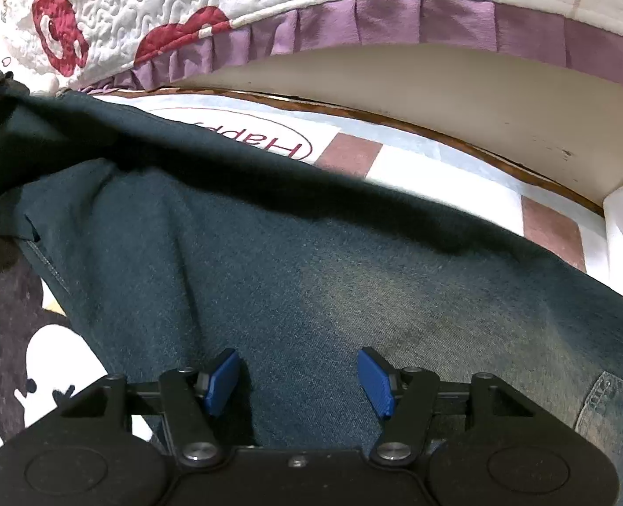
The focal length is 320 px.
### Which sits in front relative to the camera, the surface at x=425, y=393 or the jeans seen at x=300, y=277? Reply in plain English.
Between the surface at x=425, y=393 and the jeans seen at x=300, y=277, the one closer to the camera is the surface at x=425, y=393.

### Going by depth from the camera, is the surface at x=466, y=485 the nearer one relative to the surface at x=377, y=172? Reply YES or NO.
YES

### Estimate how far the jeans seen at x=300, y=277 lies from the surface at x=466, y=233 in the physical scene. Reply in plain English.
Measured in 3D, the distance from the surface at x=466, y=233 to the jeans seen at x=300, y=277 is 4 inches.

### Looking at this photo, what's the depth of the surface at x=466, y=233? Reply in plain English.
The image puts the surface at x=466, y=233 at a depth of 8 inches.

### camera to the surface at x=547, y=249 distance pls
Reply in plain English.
Looking through the camera, the surface at x=547, y=249 is about 8 inches away.

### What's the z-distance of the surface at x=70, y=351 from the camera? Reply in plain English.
From where the picture was taken, the surface at x=70, y=351 is about 6 inches away.

